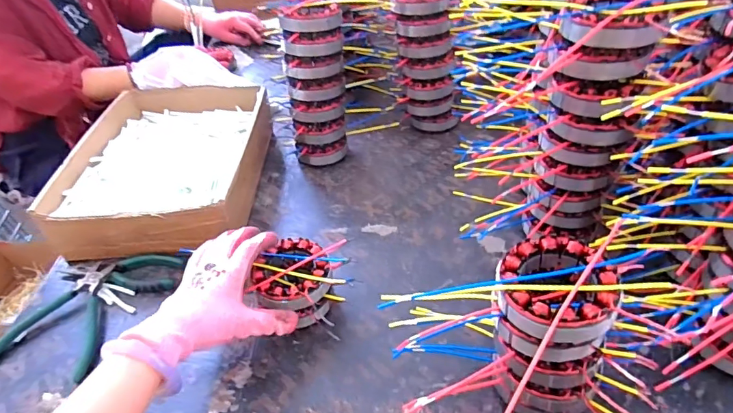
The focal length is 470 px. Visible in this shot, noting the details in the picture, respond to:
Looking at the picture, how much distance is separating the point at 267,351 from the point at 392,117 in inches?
18.09

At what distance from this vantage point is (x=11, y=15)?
80.6cm

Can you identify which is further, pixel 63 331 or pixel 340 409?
pixel 63 331

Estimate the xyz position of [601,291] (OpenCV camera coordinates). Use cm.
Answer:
(16.9, 6.1, 33.6)

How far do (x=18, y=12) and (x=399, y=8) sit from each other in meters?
0.668

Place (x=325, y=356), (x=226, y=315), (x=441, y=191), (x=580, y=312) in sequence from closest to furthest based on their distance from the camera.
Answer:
(x=580, y=312) → (x=226, y=315) → (x=325, y=356) → (x=441, y=191)

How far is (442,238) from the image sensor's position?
24.01 inches

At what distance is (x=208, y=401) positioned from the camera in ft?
1.514

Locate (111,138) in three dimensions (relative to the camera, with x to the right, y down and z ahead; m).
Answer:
(-0.388, -0.103, 0.708)

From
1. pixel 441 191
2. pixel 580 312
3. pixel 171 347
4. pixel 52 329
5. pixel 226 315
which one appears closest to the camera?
pixel 580 312

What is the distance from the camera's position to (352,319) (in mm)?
523

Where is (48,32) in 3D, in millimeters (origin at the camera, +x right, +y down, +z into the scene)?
(-584, -319, 856)

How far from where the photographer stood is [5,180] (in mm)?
1000

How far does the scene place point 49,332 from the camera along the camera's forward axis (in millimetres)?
539

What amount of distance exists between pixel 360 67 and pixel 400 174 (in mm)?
233

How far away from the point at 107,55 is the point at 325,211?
72.6 centimetres

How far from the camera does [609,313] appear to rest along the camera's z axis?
1.068 feet

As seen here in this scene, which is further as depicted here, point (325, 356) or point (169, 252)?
point (169, 252)

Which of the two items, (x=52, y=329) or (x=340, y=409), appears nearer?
(x=340, y=409)

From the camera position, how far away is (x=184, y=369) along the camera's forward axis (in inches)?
19.51

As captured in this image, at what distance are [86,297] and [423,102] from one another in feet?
1.805

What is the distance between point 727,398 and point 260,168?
621mm

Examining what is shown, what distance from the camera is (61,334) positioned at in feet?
1.758
